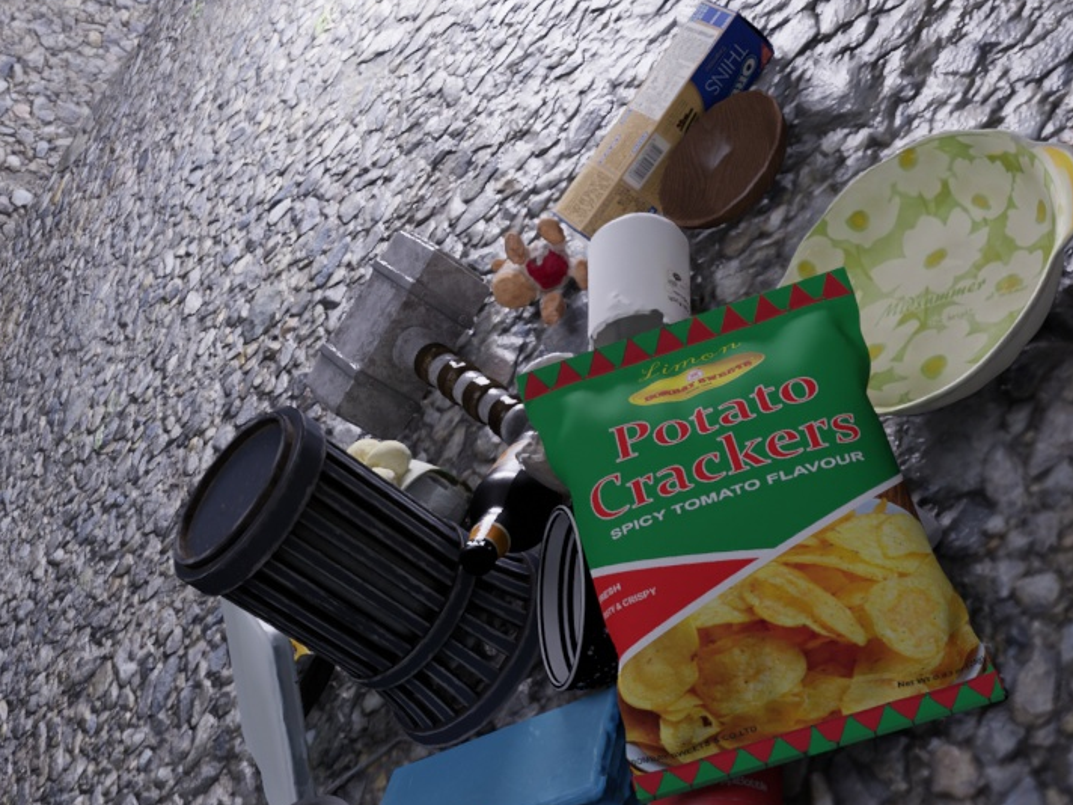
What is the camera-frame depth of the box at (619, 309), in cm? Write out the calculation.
Edges: (516, 378), (691, 287)
Real size across the view ≈ 14.8 cm
Size in pixels = √((691 - 516)² + (378 - 287)²) = 197 px
Focal length ≈ 1380 px
Depth = focal length × real size / size in pixels = 1380 × 14.8 / 197 = 103.7 cm
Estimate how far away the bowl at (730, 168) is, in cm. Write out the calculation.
Edges: (774, 99), (677, 225)
Real size across the view ≈ 11.9 cm
Size in pixels = √((774 - 677)² + (225 - 99)²) = 159 px
Depth = focal length × real size / size in pixels = 1380 × 11.9 / 159 = 103.3 cm
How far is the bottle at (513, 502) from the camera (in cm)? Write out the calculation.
Edges: (540, 439), (465, 569)
Real size across the view ≈ 10.5 cm
Size in pixels = √((540 - 465)² + (569 - 439)²) = 150 px
Depth = focal length × real size / size in pixels = 1380 × 10.5 / 150 = 96.6 cm
